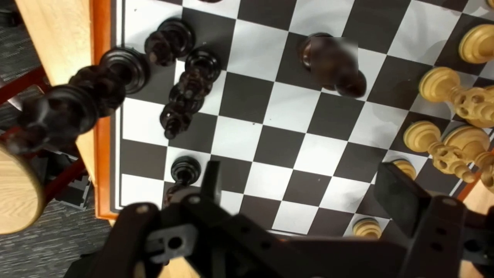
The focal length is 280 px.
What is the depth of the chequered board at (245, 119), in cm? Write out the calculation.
Physical span ≈ 30.1 cm
Edges: (113, 119), (461, 119)
Span in pixels = 461 − 113 = 348 px
Depth = focal length × physical span ÷ span in pixels = 280 × 30.1 ÷ 348 = 24.2 cm
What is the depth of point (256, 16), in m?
0.207
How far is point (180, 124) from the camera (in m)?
0.187
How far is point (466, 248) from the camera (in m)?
0.112
